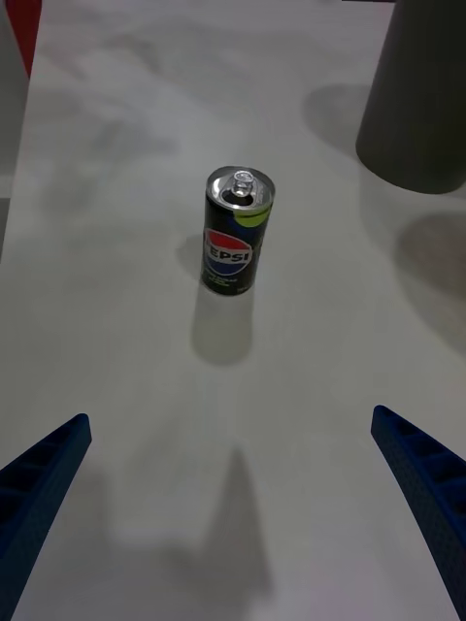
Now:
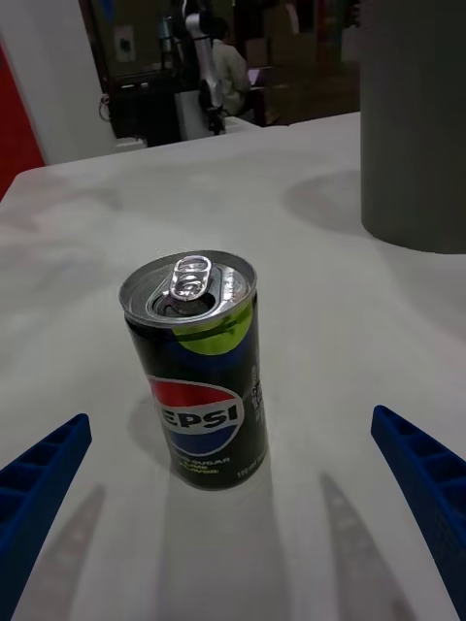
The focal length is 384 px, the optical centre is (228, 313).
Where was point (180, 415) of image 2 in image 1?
[221, 252]
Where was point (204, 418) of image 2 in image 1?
[232, 256]
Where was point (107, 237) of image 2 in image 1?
[149, 103]
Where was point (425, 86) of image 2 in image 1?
[425, 59]
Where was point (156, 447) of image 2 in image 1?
[192, 270]
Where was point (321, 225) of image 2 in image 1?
[324, 138]
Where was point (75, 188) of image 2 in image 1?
[112, 33]
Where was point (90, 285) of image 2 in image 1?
[140, 149]
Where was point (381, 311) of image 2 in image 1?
[341, 219]
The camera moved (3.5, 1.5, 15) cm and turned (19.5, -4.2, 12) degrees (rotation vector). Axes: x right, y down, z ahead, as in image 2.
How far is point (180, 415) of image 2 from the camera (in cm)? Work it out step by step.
In image 1: (221, 252)
Lens distortion: small
Corrected for the turn = (221, 252) rotated by (-19.5, 4.2, -12) degrees = (250, 383)
Disparity in x = 250 - 180 = 70 px
Pixels from centre = 250 - 228 = 22 px
Depth = (focal length * move right - pixels from centre * move ahead) / disparity = (384 * 3.5 - 22 * 15) / 70 = (1344 - 330) / 70 = 1014 / 70 = 14.5 cm
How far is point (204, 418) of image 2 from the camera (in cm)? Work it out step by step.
In image 1: (232, 256)
Lens distortion: small
Corrected for the turn = (232, 256) rotated by (-19.5, 4.2, -12) degrees = (262, 385)
Disparity in x = 262 - 204 = 58 px
Pixels from centre = 262 - 228 = 34 px
Depth = (focal length * move right - pixels from centre * move ahead) / disparity = (384 * 3.5 - 34 * 15) / 58 = (1344 - 510) / 58 = 834 / 58 = 14.4 cm
